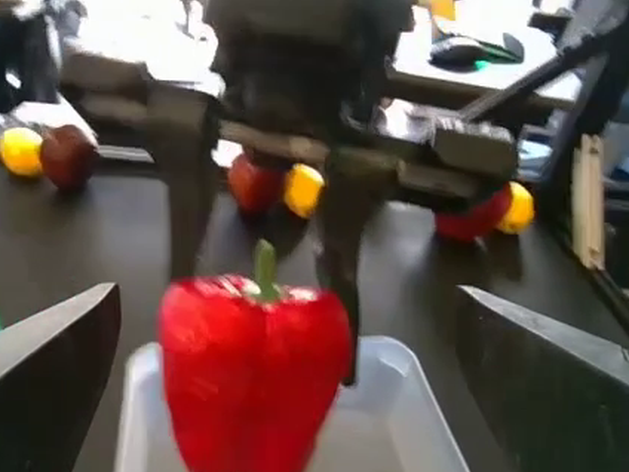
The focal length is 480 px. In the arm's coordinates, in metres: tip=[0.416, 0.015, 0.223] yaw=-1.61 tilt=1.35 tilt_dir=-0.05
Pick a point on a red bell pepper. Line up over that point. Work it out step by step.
Red bell pepper: at (252, 336)
Spot straight below the gripper: (266, 451)
Error right in the picture ~ -0.007 m
Error up in the picture ~ 0.015 m
Picture right, in the arm's axes = (cos(yaw), sin(yaw)) = (cos(-1.61), sin(-1.61)) = (-0.039, -0.999)
Picture up, in the arm's axes = (-sin(yaw), cos(yaw)) = (0.999, -0.039)
Move = error right * picture right + error up * picture up = -0.007 * (-0.039, -0.999) + 0.015 * (0.999, -0.039) = (0.015, 0.006) m
Target = tip + move = (0.416, 0.015) + (0.015, 0.006) = (0.431, 0.021) m
Length of the move = sqrt(0.015**2 + 0.006**2) = 0.016 m
Lined up before moving (within 0.02 m)? 0.016 < 0.02, so yes
